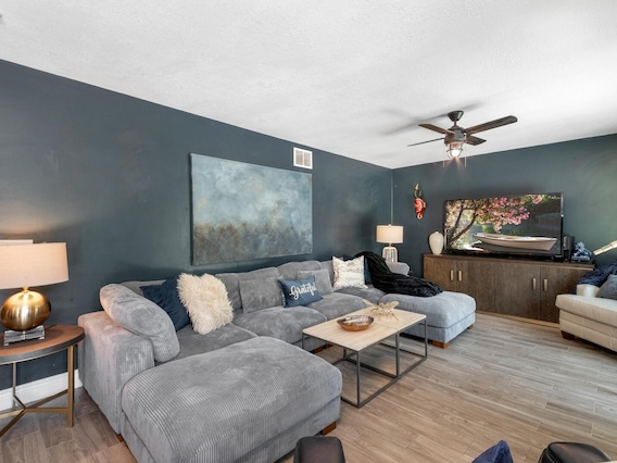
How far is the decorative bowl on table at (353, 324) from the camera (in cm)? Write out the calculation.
Edges: (337, 322), (374, 319)
Physical size ≈ 31.0 cm
Apparent size = √((374 − 337)² + (322 − 319)²) = 37 px
Focal length ≈ 310 px
Distance = focal length × physical size ÷ apparent size = 310 × 31.0 ÷ 37 = 259.7 cm
